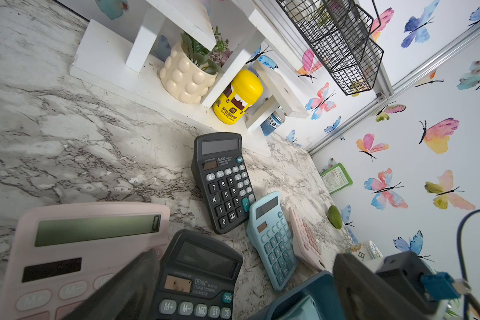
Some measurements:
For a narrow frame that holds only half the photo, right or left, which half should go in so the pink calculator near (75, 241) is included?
left
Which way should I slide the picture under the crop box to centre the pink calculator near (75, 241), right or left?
right
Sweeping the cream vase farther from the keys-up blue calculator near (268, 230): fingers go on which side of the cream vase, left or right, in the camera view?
right
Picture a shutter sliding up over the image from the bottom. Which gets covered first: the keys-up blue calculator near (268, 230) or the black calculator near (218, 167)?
the keys-up blue calculator
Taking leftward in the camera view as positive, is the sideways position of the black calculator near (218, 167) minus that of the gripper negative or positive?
positive
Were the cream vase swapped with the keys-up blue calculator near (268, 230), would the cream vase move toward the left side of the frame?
no
